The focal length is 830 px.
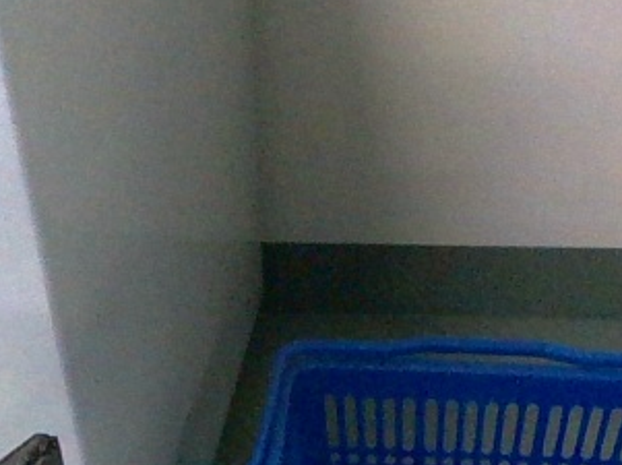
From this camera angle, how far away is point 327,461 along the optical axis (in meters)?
0.646

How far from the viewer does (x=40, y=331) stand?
1.271ft

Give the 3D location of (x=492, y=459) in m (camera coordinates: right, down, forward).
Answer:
(0.151, 0.189, 0.670)

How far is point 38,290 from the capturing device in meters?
0.378

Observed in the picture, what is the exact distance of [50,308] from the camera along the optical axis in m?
0.383

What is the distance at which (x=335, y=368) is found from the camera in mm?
602

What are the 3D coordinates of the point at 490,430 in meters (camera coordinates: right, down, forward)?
(0.163, 0.180, 0.732)

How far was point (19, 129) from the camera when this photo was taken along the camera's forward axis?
348 millimetres

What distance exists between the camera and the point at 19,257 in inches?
14.59

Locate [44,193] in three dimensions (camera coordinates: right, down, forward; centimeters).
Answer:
(-12.0, -1.7, 37.5)

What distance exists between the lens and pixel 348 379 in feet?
1.995

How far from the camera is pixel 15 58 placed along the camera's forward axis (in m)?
0.344
